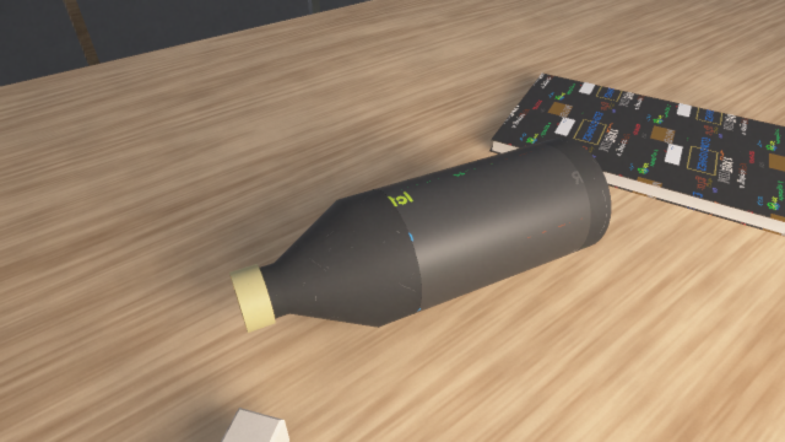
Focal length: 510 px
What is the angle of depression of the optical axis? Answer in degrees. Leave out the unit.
41

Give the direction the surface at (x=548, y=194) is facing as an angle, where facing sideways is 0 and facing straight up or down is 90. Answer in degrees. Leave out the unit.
51

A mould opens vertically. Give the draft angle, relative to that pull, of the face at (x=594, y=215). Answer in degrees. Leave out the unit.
20

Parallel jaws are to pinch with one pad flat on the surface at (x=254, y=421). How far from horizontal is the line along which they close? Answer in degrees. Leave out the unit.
89

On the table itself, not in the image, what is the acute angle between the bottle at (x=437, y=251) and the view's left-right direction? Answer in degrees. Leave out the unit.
26

